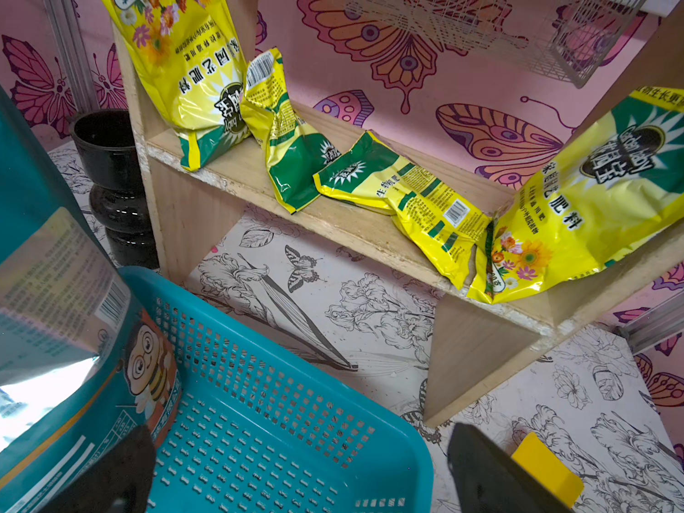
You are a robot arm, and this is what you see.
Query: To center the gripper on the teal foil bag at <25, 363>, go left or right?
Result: Left.
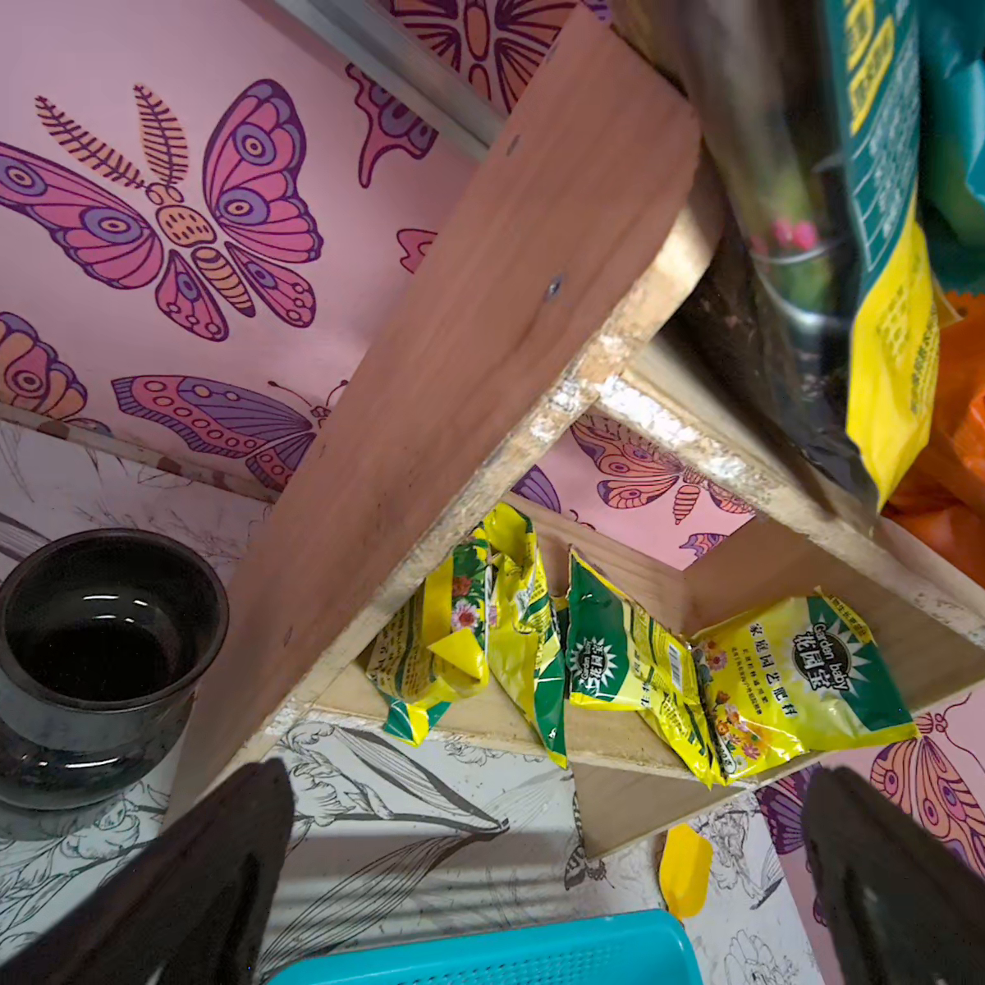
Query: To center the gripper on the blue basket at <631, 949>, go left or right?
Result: Right.
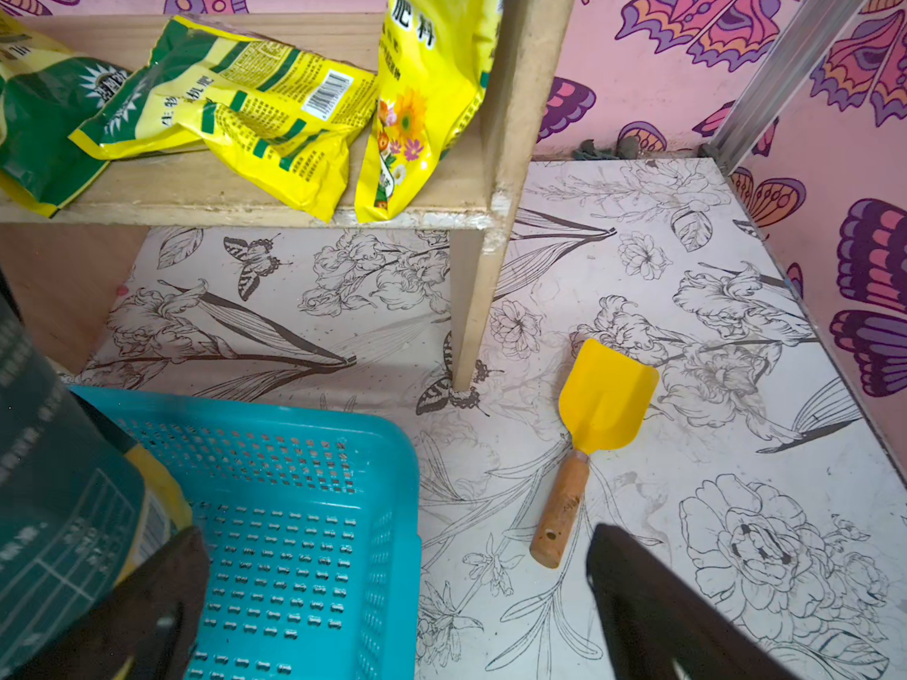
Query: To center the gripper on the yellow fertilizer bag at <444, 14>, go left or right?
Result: Right.
